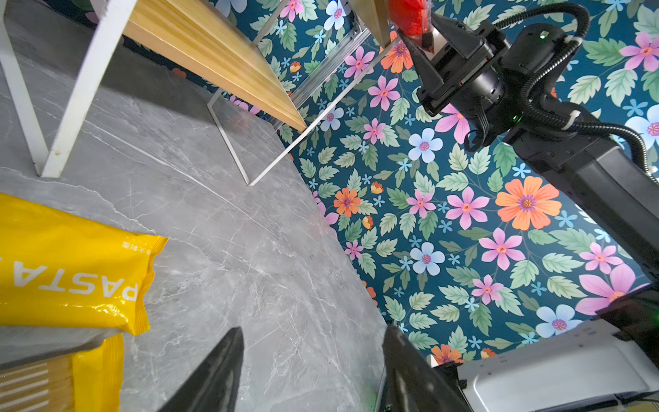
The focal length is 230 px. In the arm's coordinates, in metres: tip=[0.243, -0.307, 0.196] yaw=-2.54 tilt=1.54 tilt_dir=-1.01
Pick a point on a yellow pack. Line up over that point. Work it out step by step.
Yellow pack: pixel (76, 266)
Going straight down, the gripper lands: below the picture
Offset right in the picture: about -0.097 m
Offset up in the picture: about 0.076 m
Picture right, in the arm's axes = (cos(yaw), sin(yaw)) = (cos(-2.54), sin(-2.54)) = (-0.824, -0.566)
Picture up, in the arm's axes = (-sin(yaw), cos(yaw)) = (0.566, -0.824)
Move = offset right * picture right + offset up * picture up = -0.097 * (-0.824, -0.566) + 0.076 * (0.566, -0.824) = (0.123, -0.008) m
Goal = tip + move = (0.243, -0.307) + (0.123, -0.008) = (0.366, -0.315) m
Distance to move = sqrt(0.123^2 + (-0.008)^2) = 0.123 m
Lined up before the move (within 0.02 m)? 0.123 >= 0.02, so no
